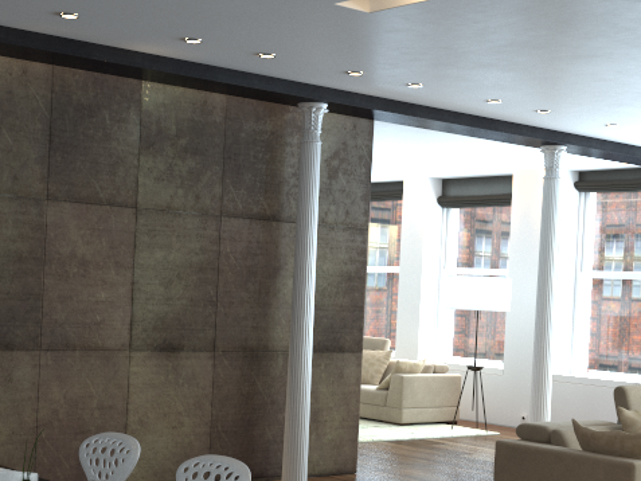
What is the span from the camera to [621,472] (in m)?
7.03

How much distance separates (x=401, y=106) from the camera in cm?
949

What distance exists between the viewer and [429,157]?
13270 mm

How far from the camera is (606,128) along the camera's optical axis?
10580mm

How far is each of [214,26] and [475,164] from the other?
7.18 metres

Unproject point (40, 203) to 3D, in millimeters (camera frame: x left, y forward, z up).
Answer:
(1850, 7787, 248)

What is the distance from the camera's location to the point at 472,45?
7323 millimetres

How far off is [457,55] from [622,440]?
2550mm

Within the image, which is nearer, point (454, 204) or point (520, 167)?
point (520, 167)

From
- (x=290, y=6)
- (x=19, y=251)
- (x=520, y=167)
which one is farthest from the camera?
(x=520, y=167)

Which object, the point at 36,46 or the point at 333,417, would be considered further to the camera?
the point at 333,417

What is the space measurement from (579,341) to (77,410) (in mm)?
7532

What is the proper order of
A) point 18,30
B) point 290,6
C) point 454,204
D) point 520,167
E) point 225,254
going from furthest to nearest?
point 454,204
point 520,167
point 225,254
point 18,30
point 290,6

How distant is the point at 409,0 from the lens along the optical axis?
6.36m

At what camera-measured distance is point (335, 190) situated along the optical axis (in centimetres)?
960

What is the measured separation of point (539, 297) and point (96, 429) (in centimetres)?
466

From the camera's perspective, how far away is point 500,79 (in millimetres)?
8443

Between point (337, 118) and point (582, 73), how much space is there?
2.19 m

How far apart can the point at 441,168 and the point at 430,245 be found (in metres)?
1.43

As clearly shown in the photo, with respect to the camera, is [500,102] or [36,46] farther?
[500,102]

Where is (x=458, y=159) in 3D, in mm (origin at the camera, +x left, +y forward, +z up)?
(-1495, 13293, 880)

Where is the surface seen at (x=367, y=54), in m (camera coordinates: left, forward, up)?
(-0.29, 7.69, 1.18)

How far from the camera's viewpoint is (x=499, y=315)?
14807 mm
